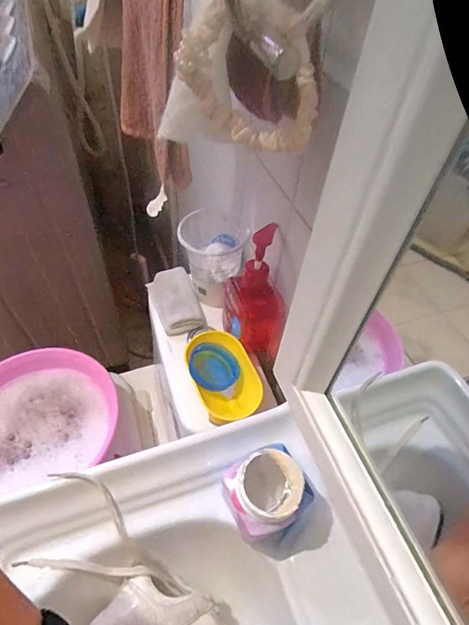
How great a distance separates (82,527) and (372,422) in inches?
16.81

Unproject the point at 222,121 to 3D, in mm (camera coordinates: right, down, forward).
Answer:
(-6, -97, 200)

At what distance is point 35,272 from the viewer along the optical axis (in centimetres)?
108.5

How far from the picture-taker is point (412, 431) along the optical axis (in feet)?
2.008

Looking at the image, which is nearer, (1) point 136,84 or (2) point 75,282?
(1) point 136,84

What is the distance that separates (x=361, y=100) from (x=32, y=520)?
55.6 centimetres

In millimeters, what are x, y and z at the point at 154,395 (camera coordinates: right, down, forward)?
(-213, 222, 1053)

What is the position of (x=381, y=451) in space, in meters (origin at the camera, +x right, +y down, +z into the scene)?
(0.218, 0.207, 0.596)

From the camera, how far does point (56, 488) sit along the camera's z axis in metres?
0.490

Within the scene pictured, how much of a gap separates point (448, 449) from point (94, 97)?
3.422 ft

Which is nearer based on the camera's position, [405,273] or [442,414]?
[442,414]

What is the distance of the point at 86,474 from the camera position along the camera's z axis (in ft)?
1.638

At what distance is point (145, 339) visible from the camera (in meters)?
1.501

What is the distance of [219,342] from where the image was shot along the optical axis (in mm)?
627

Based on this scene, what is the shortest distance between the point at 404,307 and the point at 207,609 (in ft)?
5.375

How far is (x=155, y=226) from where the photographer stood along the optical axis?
1243 mm

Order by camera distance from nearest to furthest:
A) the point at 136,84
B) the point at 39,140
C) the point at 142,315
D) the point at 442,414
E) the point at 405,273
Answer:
the point at 136,84
the point at 442,414
the point at 39,140
the point at 142,315
the point at 405,273

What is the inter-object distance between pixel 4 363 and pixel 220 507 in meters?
0.596

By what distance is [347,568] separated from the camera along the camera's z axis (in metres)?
0.472

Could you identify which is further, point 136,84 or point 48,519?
point 48,519

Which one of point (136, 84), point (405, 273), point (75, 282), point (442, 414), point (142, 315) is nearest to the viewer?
point (136, 84)

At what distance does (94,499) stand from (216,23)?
1.703 ft

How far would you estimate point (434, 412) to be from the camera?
640 millimetres
